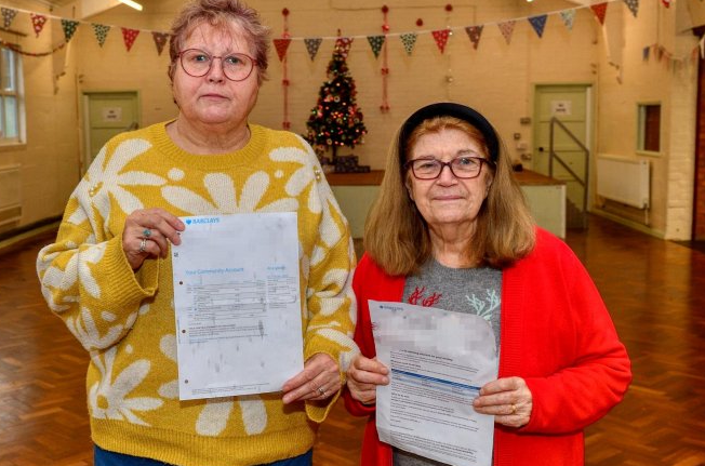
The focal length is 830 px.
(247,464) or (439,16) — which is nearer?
(247,464)

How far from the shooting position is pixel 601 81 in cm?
1258

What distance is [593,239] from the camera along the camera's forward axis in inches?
394

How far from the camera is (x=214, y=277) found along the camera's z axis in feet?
4.39

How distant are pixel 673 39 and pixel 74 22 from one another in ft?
22.7

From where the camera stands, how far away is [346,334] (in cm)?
148

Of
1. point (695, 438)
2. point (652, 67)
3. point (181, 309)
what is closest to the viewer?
point (181, 309)

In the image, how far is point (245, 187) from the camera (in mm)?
1428

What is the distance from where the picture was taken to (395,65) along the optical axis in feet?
42.3

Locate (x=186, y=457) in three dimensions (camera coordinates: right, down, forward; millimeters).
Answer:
(-281, 380, 1386)

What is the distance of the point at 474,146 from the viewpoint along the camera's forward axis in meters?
1.53

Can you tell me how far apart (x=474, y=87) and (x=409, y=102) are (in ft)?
3.36

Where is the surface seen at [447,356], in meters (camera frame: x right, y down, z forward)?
(0.16, 0.20, 1.37)

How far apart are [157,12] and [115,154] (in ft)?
39.7

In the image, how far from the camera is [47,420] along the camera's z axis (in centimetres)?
396

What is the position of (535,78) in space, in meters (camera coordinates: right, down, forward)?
(2.81, -2.38, 12.86)

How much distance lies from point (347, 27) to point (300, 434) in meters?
11.8

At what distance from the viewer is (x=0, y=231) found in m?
9.83

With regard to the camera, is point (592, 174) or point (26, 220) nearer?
point (26, 220)

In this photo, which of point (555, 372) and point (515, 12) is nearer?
point (555, 372)

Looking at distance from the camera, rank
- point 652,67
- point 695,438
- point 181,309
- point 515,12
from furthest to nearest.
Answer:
point 515,12 → point 652,67 → point 695,438 → point 181,309

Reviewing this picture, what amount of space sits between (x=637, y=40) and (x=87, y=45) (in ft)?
26.7

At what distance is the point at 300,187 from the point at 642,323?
4.95 metres
